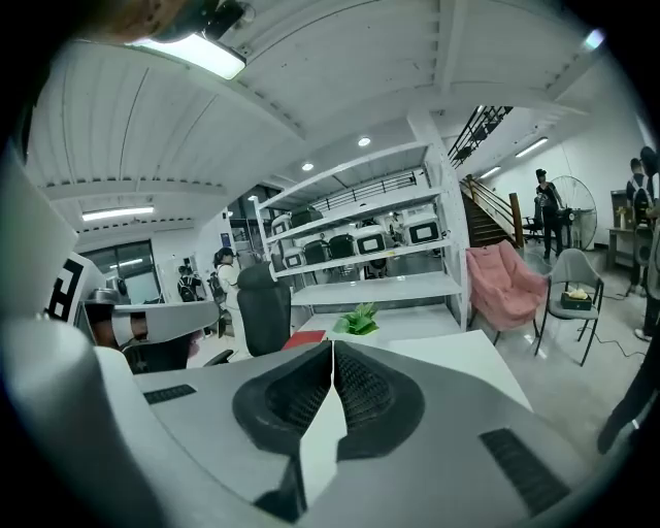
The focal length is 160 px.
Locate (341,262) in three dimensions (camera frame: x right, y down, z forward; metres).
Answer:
(0.082, -0.037, 1.459)

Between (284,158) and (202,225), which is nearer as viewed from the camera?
(284,158)

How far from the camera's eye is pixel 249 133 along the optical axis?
1.52 metres

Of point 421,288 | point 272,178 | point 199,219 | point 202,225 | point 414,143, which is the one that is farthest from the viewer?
point 272,178

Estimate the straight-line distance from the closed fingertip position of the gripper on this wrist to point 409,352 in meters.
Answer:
0.53

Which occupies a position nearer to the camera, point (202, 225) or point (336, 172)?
point (336, 172)

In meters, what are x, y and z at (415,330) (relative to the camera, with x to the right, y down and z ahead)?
(0.857, 0.672, 1.453)

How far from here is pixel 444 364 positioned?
377 mm

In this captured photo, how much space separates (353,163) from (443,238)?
40.47 inches

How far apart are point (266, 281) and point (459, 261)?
176.7 centimetres

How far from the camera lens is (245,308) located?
1035mm

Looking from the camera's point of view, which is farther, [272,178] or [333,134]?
[272,178]

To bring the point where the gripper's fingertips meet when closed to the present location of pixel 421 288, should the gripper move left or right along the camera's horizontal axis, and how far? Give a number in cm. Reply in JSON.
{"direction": "right", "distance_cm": 85.5}

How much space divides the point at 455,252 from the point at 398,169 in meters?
1.12

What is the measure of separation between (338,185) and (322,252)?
80.9 cm

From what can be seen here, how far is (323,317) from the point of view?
91.60 inches

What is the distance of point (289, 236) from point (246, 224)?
15.028 feet

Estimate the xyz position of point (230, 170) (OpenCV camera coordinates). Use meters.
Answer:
(-1.750, -1.634, 2.119)

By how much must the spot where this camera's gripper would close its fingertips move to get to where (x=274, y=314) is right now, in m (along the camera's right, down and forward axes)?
(-0.368, 0.253, 0.835)

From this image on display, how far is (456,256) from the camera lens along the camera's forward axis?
1.39 m

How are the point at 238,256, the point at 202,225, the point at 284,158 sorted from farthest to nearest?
1. the point at 238,256
2. the point at 202,225
3. the point at 284,158

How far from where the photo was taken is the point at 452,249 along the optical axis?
143.2 cm

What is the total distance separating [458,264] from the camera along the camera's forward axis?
1346 millimetres

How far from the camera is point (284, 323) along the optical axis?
912 mm

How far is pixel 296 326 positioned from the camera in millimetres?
2592

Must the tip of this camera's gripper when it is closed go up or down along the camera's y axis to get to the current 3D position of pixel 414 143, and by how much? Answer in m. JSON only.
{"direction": "up", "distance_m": 1.067}

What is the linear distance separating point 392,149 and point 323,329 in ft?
6.97
